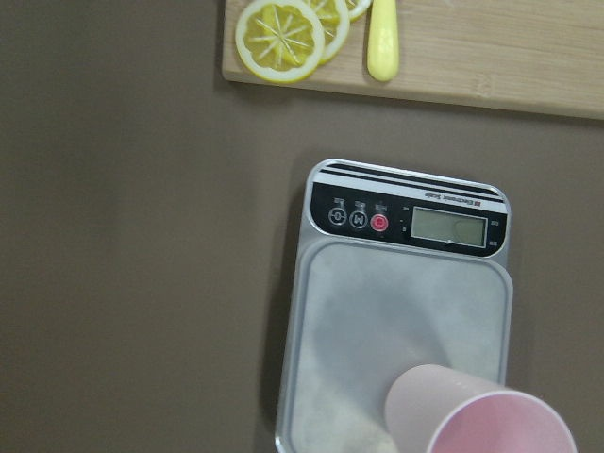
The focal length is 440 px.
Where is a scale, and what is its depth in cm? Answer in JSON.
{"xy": [378, 320], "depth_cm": 28.2}
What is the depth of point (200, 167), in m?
0.308
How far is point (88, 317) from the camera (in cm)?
29.5
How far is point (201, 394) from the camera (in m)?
0.301
